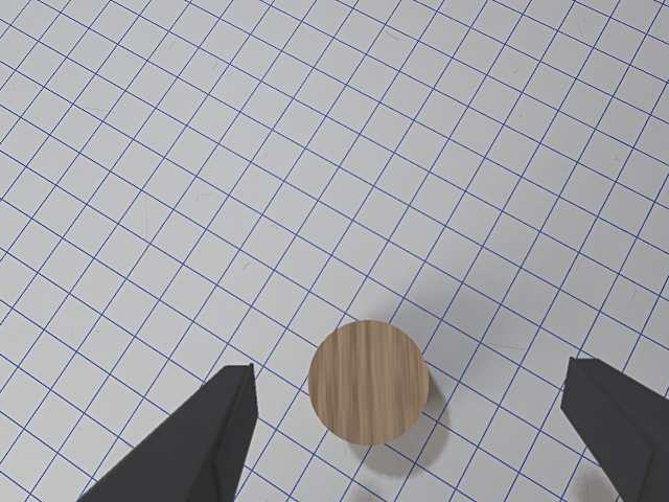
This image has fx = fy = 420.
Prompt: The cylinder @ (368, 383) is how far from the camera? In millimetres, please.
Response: Around 150 millimetres.

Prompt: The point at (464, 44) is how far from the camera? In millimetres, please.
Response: Around 199 millimetres.

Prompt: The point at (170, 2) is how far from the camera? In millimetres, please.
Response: Around 221 millimetres.

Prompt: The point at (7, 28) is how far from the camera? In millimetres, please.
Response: Around 229 millimetres.

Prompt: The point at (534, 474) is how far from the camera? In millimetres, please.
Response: Around 163 millimetres.

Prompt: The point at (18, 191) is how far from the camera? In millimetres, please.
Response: Around 211 millimetres.

